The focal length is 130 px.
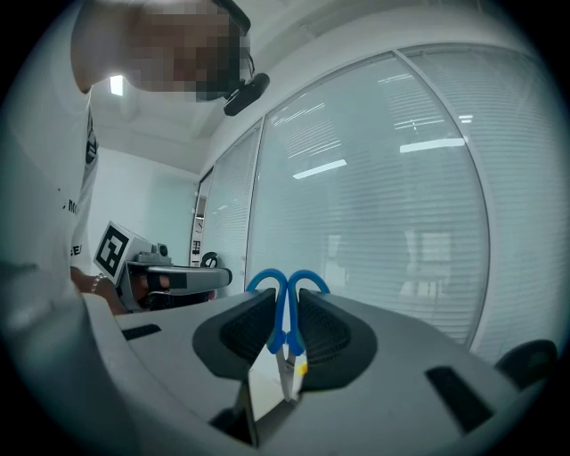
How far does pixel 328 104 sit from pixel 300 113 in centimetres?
18.9

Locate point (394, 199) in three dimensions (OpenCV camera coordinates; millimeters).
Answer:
(340, -82, 354)

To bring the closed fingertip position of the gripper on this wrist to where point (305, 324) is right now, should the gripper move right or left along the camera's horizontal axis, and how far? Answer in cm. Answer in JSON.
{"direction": "right", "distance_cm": 2.1}

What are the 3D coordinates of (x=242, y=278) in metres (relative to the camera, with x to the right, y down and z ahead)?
(-0.271, 0.329, 0.796)

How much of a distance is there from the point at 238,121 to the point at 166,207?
5.671ft

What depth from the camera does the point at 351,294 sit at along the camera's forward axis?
0.41m

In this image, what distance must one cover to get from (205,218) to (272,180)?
3.777 feet

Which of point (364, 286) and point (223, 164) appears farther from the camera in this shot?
point (223, 164)

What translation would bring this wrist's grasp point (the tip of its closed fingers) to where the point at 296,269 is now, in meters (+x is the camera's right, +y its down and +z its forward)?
(0.052, 0.136, 0.463)

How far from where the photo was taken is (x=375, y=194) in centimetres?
39.6

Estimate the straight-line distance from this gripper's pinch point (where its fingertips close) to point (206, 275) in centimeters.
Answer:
9.8

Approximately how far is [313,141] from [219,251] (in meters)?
1.06

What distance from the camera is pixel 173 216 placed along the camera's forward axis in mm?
1845

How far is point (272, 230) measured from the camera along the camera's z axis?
2.266 ft

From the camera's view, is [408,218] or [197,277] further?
[408,218]

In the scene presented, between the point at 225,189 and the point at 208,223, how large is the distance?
463 mm

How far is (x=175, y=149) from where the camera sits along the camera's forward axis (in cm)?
182.0

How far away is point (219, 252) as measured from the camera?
106.7 centimetres

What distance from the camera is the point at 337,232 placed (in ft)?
1.55

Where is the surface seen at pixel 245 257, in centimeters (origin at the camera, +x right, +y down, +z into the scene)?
(-24.8, 19.6, 79.8)

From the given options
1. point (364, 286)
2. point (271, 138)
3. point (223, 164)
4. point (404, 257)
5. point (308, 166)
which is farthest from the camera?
point (223, 164)

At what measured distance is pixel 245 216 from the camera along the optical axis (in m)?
0.86

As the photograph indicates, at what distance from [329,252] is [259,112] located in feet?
4.23

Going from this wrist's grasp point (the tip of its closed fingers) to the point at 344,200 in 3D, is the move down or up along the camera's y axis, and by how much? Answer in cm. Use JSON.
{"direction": "up", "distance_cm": 14.5}

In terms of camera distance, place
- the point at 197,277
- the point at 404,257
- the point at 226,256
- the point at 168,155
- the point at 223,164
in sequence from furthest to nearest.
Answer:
the point at 168,155 → the point at 223,164 → the point at 226,256 → the point at 404,257 → the point at 197,277

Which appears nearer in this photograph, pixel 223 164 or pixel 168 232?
pixel 223 164

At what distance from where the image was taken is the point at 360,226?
0.42m
